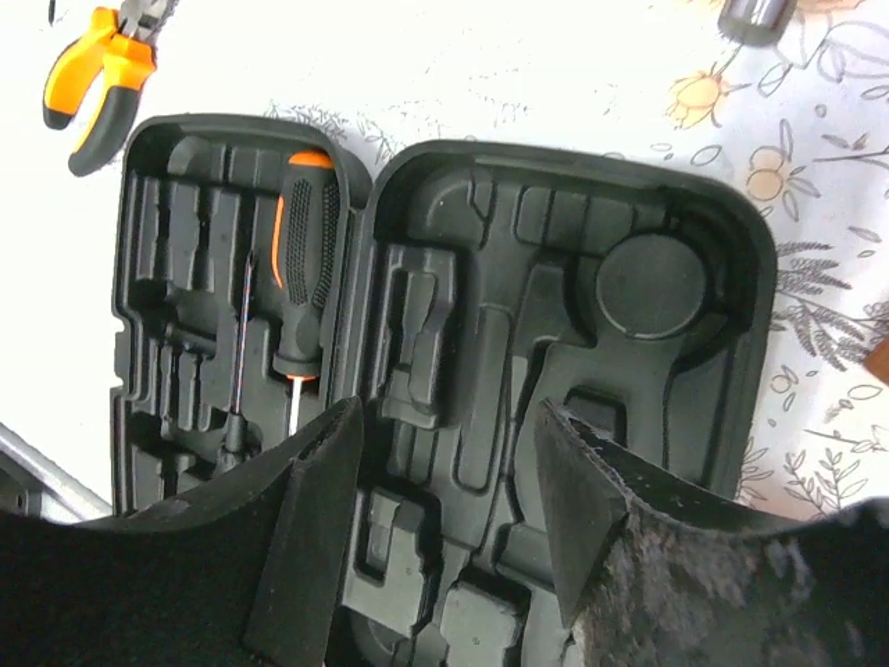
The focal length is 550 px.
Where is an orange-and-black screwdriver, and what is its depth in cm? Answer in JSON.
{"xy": [303, 242], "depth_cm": 22.2}
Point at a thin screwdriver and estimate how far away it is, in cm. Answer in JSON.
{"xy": [232, 452], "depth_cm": 27.2}
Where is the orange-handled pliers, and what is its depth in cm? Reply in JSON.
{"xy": [115, 47], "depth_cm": 28.2}
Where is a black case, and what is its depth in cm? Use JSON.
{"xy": [510, 277], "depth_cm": 21.3}
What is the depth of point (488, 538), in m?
0.23
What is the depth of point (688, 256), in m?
0.17
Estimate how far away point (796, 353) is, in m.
0.18
